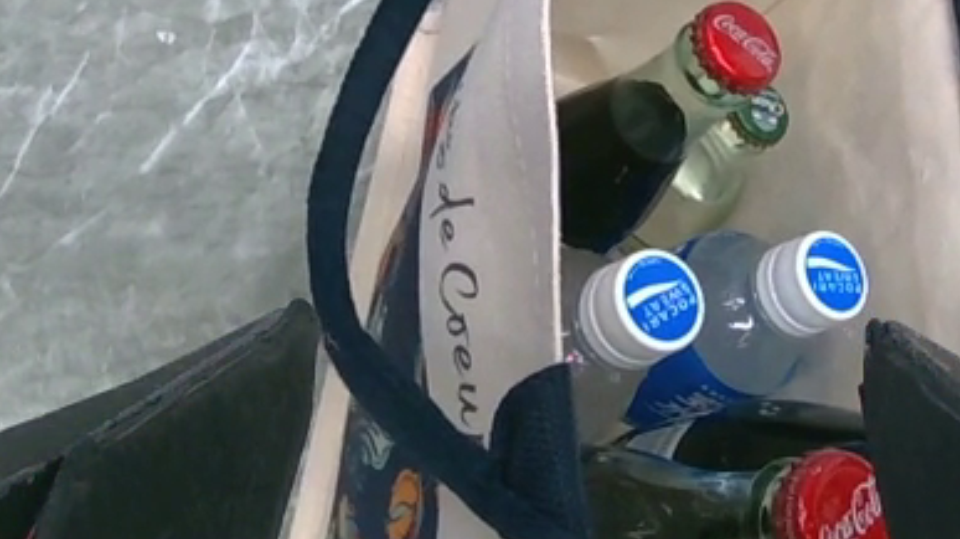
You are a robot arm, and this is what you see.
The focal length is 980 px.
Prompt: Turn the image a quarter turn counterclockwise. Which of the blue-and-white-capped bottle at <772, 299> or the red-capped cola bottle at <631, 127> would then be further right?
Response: The blue-and-white-capped bottle

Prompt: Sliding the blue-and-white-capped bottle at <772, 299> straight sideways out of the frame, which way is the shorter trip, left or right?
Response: Right

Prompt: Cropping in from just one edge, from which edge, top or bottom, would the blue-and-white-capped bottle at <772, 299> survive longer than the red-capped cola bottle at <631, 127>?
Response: Top

